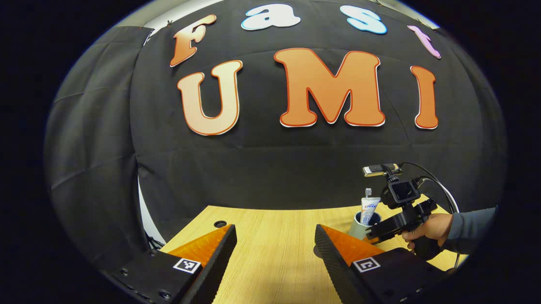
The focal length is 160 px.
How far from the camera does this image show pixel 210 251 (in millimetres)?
85

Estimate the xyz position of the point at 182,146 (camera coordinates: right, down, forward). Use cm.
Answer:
(-39.4, -3.1, 62.0)

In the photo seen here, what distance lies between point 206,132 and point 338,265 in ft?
2.05

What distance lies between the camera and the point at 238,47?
46.5 centimetres

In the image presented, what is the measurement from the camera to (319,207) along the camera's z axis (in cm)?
61.6

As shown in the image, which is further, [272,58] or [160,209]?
[160,209]

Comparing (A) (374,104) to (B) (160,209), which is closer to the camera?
(A) (374,104)

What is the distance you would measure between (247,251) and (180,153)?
546mm

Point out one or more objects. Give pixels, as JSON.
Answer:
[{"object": "cup", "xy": [358, 229]}]

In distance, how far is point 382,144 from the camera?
489mm

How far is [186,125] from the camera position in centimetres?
59.1

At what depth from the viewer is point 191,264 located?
0.06 metres

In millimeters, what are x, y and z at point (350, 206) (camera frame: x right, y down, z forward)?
(364, 277, 597)

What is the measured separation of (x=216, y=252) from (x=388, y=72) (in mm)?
726

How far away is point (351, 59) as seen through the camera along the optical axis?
40.4 centimetres

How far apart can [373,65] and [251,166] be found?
0.65 metres

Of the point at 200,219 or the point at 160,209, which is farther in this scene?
the point at 160,209

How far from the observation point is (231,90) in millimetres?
521
